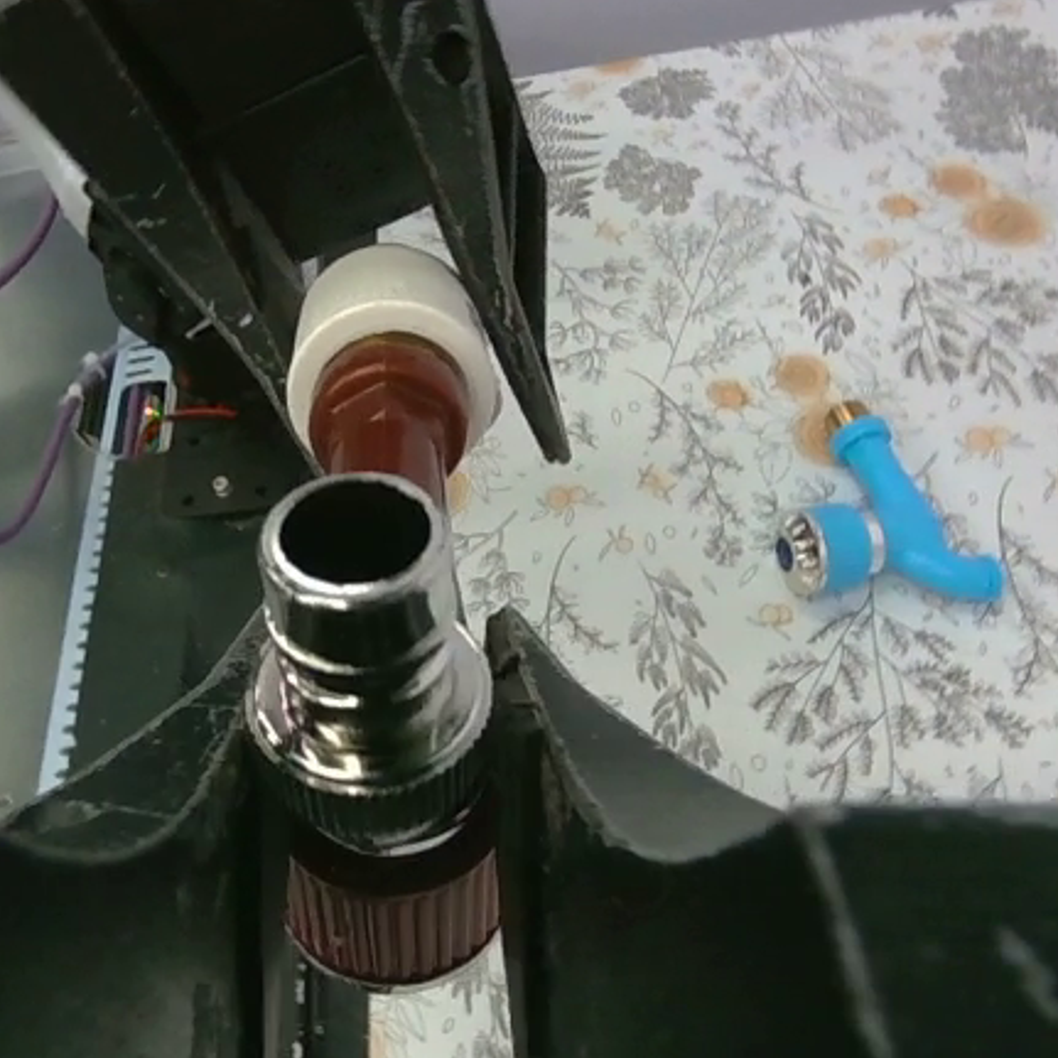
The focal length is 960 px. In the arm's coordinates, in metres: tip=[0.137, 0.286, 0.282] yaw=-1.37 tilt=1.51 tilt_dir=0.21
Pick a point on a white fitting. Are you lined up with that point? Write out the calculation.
White fitting: pixel (381, 290)
Where the gripper would land if lowered vertically: (492, 968)
Error right in the image ≈ 0.001 m
Error up in the image ≈ 0.057 m
Image right, in the arm's axes = (cos(yaw), sin(yaw)) = (cos(-1.37), sin(-1.37)) = (0.199, -0.980)
Image up, in the arm's axes = (-sin(yaw), cos(yaw)) = (0.980, 0.199)
Move = error right × image right + error up × image up = 0.001 × (0.199, -0.980) + 0.057 × (0.980, 0.199) = (0.056, 0.010) m
Goal = tip + move = (0.137, 0.286) + (0.056, 0.010) = (0.193, 0.296) m
Length of the move = √(0.056² + 0.010²) = 0.057 m
Lined up (within 0.02 m)? 0.057 ≥ 0.02, so no
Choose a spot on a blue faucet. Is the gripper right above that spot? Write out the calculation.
Blue faucet: pixel (830, 548)
Where the gripper would land if lowered vertically: (492, 968)
Error right in the image ≈ 0.153 m
Error up in the image ≈ 0.146 m
Image right, in the arm's axes = (cos(yaw), sin(yaw)) = (cos(-1.37), sin(-1.37)) = (0.199, -0.980)
Image up, in the arm's axes = (-sin(yaw), cos(yaw)) = (0.980, 0.199)
Move = error right × image right + error up × image up = 0.153 × (0.199, -0.980) + 0.146 × (0.980, 0.199) = (0.174, -0.121) m
Goal = tip + move = (0.137, 0.286) + (0.174, -0.121) = (0.311, 0.165) m
Length of the move = √(0.174² + (-0.121)²) = 0.212 m
Lined up (within 0.02 m)? 0.212 ≥ 0.02, so no
